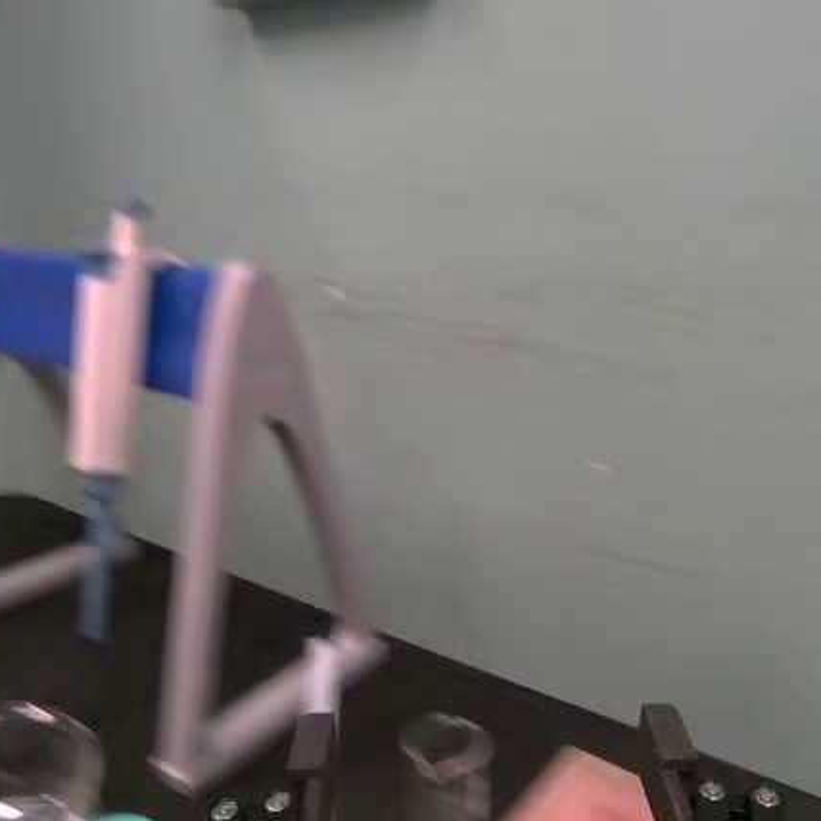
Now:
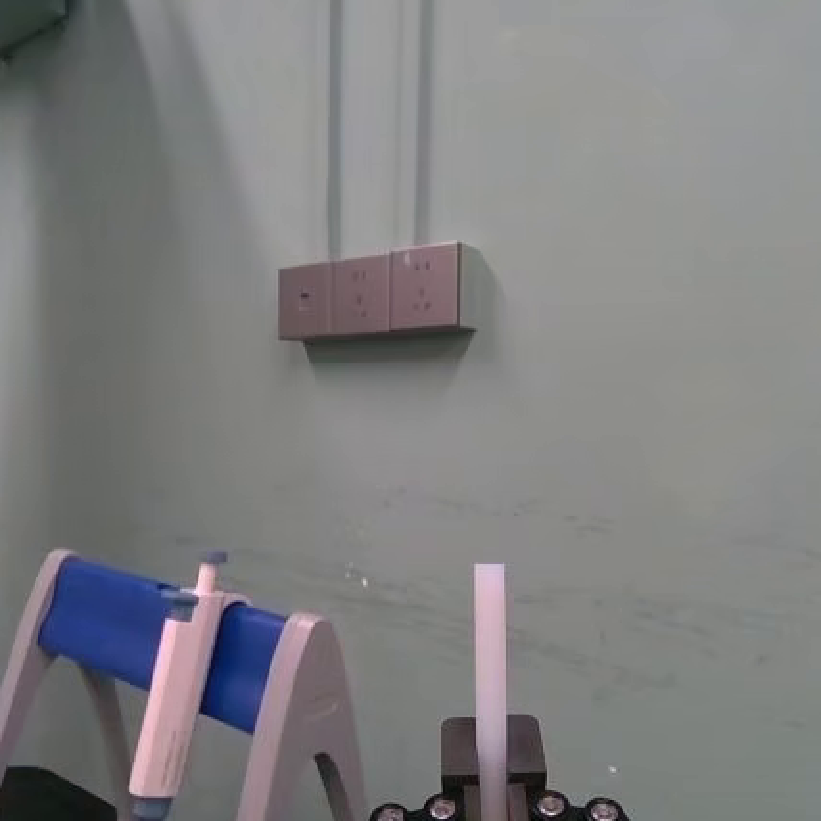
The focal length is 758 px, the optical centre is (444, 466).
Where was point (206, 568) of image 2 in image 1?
[124, 220]
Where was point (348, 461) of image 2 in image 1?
[306, 157]
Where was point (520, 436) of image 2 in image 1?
[496, 104]
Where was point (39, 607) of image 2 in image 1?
out of view
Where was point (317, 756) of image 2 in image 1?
[274, 425]
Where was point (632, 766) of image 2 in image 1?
[616, 459]
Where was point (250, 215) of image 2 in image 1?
out of view
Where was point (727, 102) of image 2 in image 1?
out of view
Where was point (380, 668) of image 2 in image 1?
[358, 384]
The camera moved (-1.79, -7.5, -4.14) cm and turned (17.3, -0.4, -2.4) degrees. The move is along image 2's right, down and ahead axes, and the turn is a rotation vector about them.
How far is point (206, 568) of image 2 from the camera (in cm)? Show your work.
Match in image 1: (124, 220)
Lens distortion: small
With the camera's turn undone = (124, 220) rotated by (-17.3, 0.4, 2.4) degrees = (152, 445)
Shift in y = 445 − 568 = -123 px
Pixels from centre = 445 − 466 = -21 px
Depth = (focal length × move down − pixels from centre × move ahead) / shift = (758 × (-7.5) − (-21) × (-4.14)) / (-123) = (-5685 − 86.94) / (-123) = -5771.94 / (-123) = 46.9 cm
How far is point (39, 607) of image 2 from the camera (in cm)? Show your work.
Match in image 1: out of view, so can't triangulate
Depth ≈ 57.3 cm
